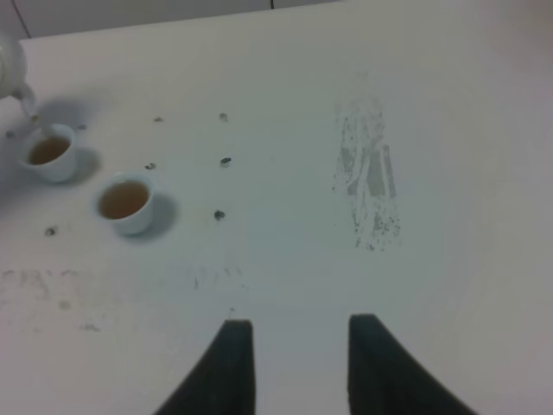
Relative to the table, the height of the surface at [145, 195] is 3.5 centimetres.
